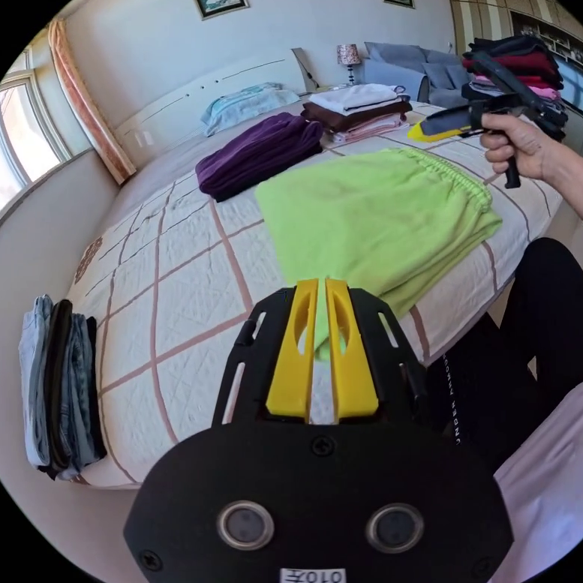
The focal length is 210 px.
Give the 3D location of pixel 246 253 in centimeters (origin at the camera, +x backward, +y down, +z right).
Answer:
(-39.0, -7.0, -8.6)

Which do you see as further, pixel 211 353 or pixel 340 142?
pixel 340 142

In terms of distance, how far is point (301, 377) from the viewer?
0.071m

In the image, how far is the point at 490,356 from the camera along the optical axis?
29.2cm

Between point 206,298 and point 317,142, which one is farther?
point 317,142

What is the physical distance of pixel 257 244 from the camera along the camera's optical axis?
1.293ft

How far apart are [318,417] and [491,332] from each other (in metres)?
0.409

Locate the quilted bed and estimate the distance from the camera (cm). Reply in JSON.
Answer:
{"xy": [176, 277], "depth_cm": 42.7}

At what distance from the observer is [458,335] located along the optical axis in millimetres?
276

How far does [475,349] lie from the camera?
32.0 centimetres

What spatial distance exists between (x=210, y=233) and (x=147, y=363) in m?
0.316

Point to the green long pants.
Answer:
[379, 217]

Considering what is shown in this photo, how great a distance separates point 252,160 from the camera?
0.519 meters

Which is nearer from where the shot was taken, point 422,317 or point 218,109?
point 422,317

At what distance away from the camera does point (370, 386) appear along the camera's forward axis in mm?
66

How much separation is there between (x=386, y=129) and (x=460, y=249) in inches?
23.87

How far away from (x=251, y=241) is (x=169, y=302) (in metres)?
0.206

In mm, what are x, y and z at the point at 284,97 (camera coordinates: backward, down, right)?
(-1377, -1706, -111)

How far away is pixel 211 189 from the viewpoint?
0.519 metres
